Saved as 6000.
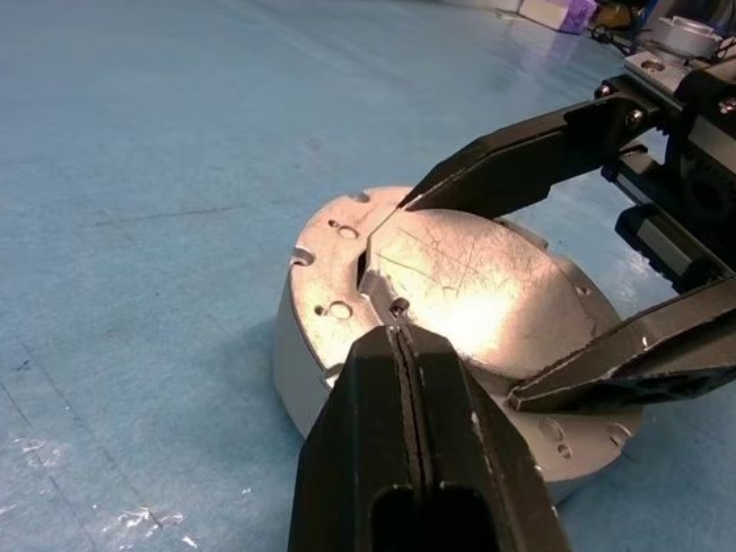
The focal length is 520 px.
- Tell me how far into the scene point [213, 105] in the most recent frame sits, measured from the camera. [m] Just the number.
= 0.264
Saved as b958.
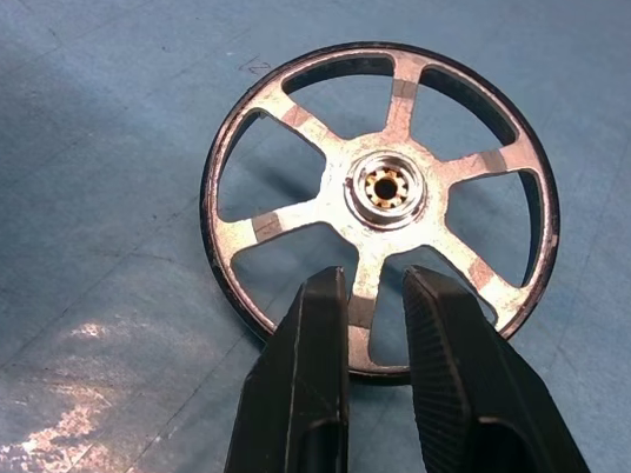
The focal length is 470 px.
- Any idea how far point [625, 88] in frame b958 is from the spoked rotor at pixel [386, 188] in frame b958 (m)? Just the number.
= 0.198
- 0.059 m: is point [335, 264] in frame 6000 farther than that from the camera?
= Yes.
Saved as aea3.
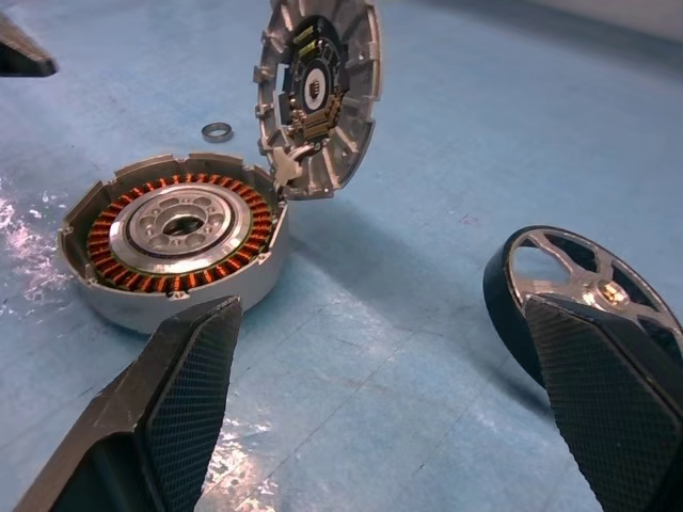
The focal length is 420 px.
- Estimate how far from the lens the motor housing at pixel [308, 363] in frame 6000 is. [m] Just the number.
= 0.106
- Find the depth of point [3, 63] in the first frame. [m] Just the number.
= 0.235
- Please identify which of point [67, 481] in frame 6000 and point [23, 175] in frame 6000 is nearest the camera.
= point [67, 481] in frame 6000
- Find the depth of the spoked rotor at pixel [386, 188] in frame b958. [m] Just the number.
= 0.107
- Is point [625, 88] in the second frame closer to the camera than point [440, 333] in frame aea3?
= No.
